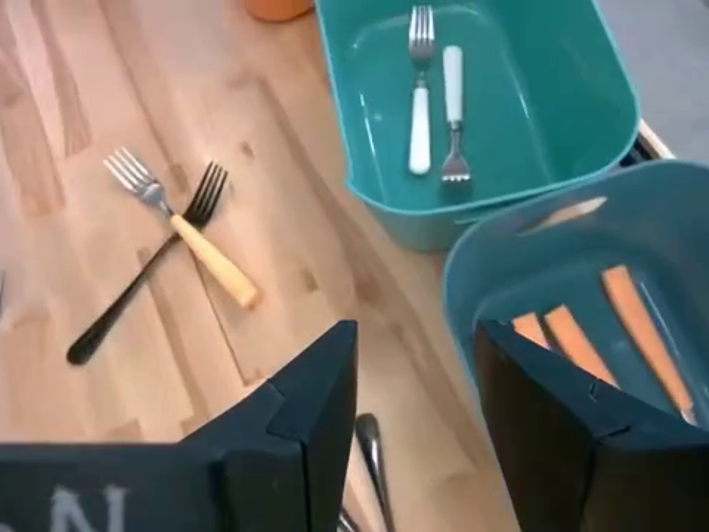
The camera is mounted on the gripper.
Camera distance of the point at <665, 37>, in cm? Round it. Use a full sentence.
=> The distance between the lens and the point at <665, 37> is 138 centimeters.
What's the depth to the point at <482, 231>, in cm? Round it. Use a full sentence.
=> The distance between the lens and the point at <482, 231> is 27 centimeters.
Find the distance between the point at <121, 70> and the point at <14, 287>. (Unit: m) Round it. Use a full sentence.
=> The distance from the point at <121, 70> to the point at <14, 287> is 0.24 meters.
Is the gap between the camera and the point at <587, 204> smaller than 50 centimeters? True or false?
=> True.
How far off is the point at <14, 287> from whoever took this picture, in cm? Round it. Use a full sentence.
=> The point at <14, 287> sits 44 centimeters from the camera.
